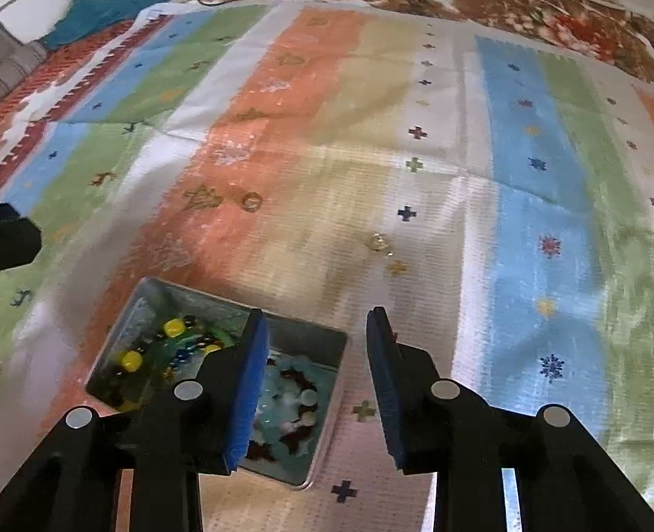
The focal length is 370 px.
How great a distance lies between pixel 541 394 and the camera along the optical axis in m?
0.231

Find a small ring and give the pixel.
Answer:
[252, 201]

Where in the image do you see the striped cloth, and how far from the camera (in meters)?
[567,212], 0.314 meters

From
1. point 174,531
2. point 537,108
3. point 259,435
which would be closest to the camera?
point 174,531

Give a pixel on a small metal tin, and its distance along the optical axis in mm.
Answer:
(143,309), 224 mm

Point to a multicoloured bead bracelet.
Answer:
(170, 342)

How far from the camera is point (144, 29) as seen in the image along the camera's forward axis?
589mm

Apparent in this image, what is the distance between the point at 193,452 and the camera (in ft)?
0.221

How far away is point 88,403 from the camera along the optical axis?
228 mm

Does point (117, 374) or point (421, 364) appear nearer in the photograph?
point (421, 364)

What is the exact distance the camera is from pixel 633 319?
0.254 m

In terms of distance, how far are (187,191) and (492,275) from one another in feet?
0.952

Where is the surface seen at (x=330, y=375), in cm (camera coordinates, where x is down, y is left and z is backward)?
(7.2, -0.2, -23.8)

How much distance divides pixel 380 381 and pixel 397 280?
7.75 inches

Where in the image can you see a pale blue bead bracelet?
(288,412)

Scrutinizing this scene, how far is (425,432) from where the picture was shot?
7.3 centimetres

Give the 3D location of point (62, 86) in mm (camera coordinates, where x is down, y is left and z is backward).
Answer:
(-318, 492, -498)

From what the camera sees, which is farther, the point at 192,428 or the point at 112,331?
the point at 112,331

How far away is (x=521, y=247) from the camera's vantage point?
296 millimetres

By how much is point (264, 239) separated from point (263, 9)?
20.73 inches

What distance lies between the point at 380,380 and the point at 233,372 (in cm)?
3.8

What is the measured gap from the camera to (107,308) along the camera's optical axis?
0.271 metres
